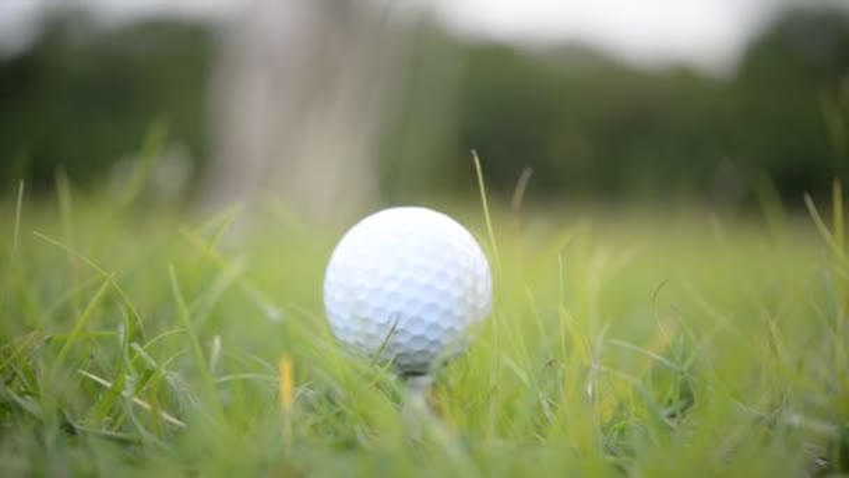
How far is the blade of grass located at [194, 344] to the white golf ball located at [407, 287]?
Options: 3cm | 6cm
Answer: 6cm
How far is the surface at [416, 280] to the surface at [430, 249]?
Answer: 1cm
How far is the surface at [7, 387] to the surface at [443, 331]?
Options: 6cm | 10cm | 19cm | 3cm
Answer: 10cm
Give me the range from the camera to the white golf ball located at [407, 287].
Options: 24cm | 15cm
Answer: 24cm
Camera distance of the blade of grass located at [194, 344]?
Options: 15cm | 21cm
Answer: 21cm
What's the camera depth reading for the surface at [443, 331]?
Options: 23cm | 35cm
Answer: 23cm
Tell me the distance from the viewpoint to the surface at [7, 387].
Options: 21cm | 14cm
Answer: 21cm
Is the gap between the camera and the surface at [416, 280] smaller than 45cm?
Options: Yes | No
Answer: Yes
